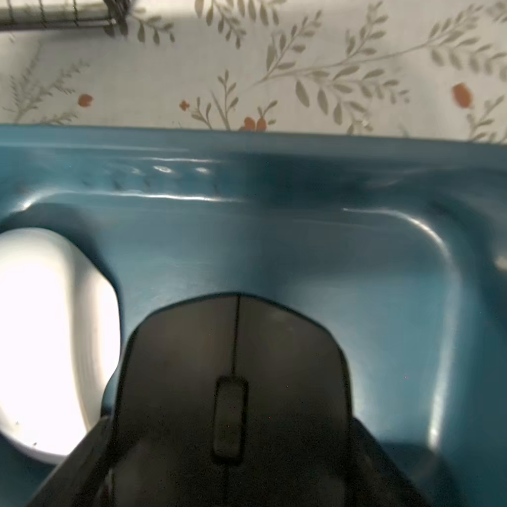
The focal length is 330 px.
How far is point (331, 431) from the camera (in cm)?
7.3
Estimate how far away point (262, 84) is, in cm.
14.3
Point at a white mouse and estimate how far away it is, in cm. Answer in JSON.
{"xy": [39, 304], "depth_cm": 13.8}
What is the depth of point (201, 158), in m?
0.090
